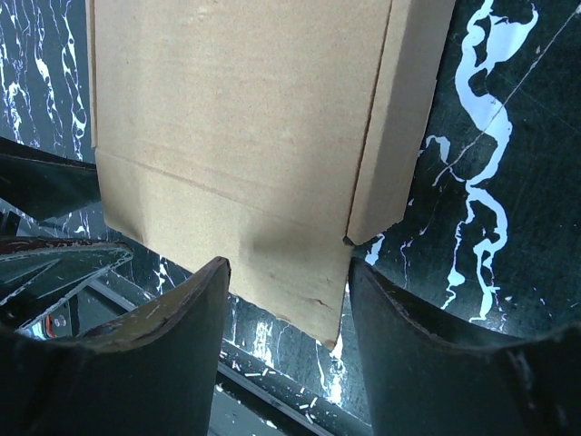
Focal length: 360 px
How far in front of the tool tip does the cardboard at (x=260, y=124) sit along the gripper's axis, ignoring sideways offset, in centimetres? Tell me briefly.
I'd say 3.6 centimeters.

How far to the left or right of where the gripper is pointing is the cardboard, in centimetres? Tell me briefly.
About 1.1 centimeters to the left, I think.

